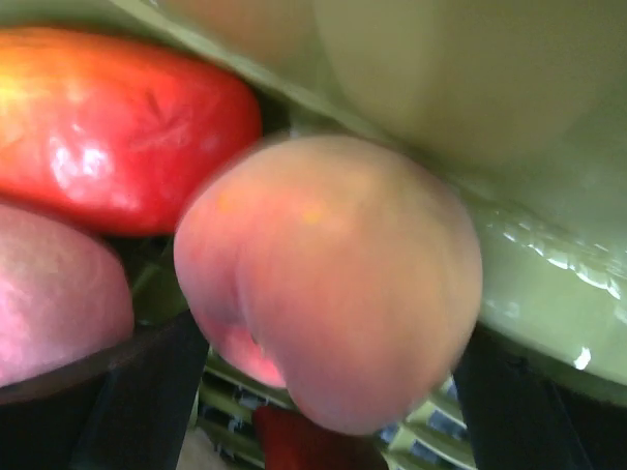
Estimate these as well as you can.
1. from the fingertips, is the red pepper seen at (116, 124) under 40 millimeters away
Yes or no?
no
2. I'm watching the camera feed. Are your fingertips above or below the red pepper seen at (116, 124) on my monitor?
below
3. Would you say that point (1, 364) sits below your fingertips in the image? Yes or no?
yes
